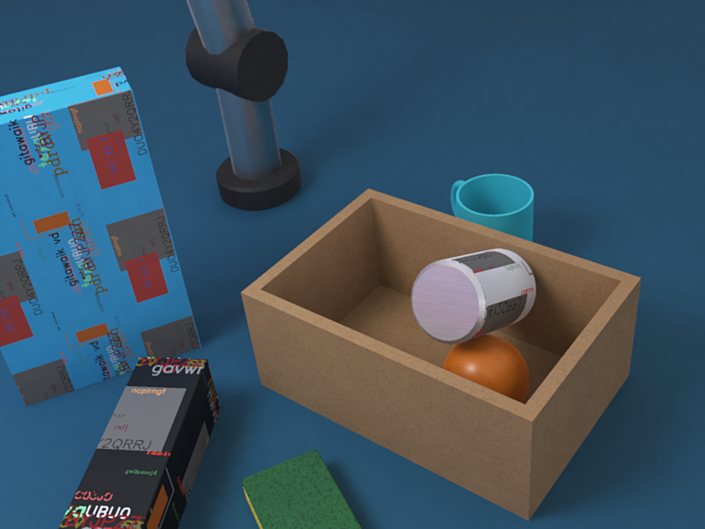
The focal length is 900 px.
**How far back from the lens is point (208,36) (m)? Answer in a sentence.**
Its depth is about 1.029 m.

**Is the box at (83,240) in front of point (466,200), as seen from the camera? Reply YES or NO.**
YES

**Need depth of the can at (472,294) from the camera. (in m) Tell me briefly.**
Maybe 0.759 m.

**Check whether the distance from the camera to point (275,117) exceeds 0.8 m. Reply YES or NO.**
YES

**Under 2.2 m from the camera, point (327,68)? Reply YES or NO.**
YES

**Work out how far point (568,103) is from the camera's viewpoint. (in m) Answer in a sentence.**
It's 1.301 m away.

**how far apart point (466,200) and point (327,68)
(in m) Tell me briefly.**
Best guess: 0.554 m.

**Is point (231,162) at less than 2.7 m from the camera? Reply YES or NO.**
YES

